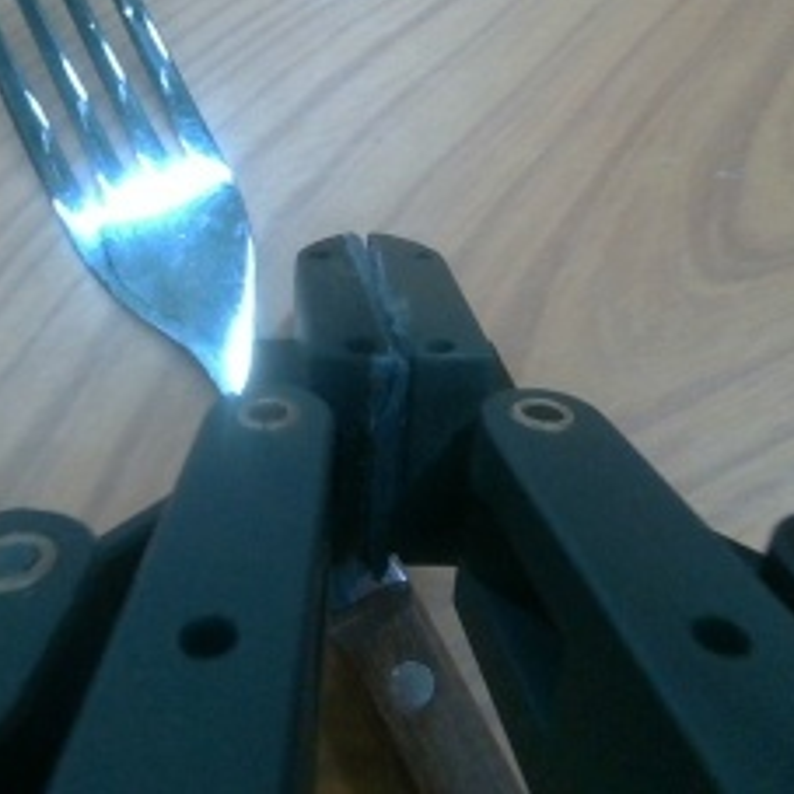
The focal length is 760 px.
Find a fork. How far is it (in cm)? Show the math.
Pixel: (148, 208)
Edges: (51, 194), (200, 117)
Span in the image = sqrt((200 - 51)^2 + (194 - 117)^2) = 168 px
Actual span: about 2.4 cm
Depth = focal length * actual span / span in the image = 760 * 2.4 / 168 = 10.9 cm
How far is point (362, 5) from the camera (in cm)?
11.4
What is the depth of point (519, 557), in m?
0.07
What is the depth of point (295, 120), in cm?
11.1
